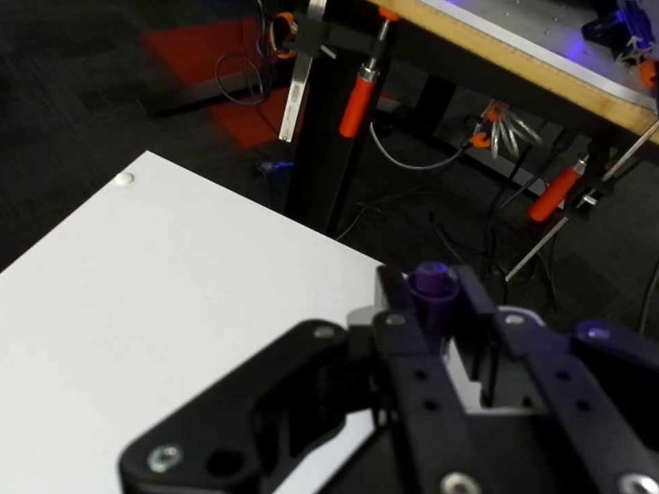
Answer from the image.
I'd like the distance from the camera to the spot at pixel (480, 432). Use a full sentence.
Measured from the camera, the spot at pixel (480, 432) is 3 in away.
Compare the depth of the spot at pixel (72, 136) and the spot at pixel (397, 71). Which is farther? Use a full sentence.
For the spot at pixel (72, 136) versus the spot at pixel (397, 71), the deeper object is the spot at pixel (397, 71).
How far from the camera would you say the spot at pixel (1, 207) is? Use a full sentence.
Judging by eye, the spot at pixel (1, 207) is 42 in from the camera.
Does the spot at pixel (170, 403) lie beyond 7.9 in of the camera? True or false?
true
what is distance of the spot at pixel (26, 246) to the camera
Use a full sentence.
Along the camera's viewing axis, the spot at pixel (26, 246) is 41 in out.
